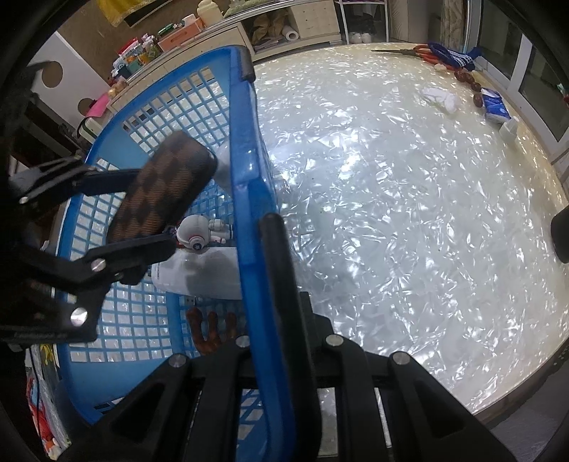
Pixel column 235, row 116 or the white bottle at pixel column 202, row 273, farther from camera?
Answer:
the white bottle at pixel column 202, row 273
Of pixel column 351, row 163 and the pearly table at pixel column 408, row 231, which is a longer way from the camera?
Answer:
pixel column 351, row 163
How far away from the viewer does pixel column 394, row 348 sit?
Answer:
162 mm
What depth does the camera see pixel column 211, row 376 at?
Answer:
61 mm
What is the distance between the camera and pixel column 118, row 122?
Answer:
159 mm
